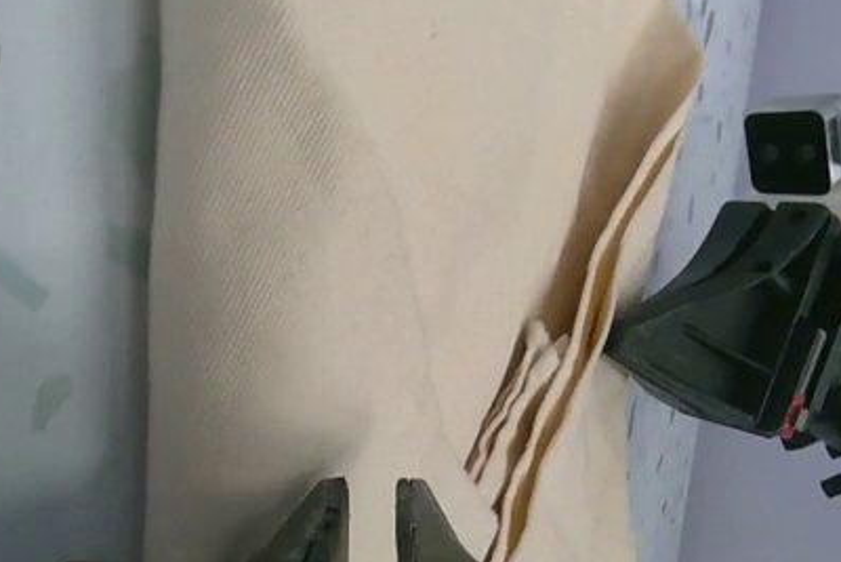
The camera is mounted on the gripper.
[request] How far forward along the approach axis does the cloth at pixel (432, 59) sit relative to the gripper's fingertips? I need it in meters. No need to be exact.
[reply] Around 0.09 m to go.
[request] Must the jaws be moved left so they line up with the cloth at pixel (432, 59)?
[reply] no
